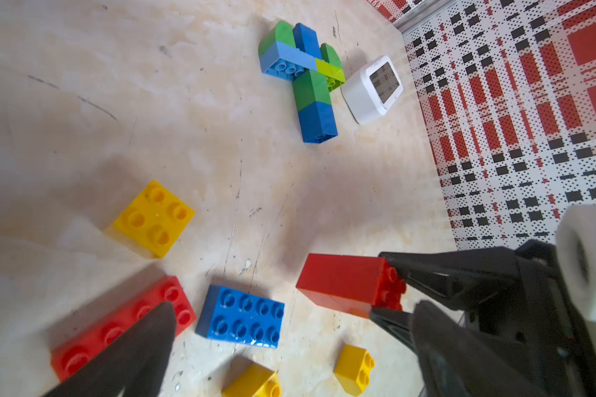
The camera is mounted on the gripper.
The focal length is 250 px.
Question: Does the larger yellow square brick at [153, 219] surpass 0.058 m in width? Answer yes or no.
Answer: no

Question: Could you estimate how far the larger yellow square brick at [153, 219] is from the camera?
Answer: Looks like 5.5 in.

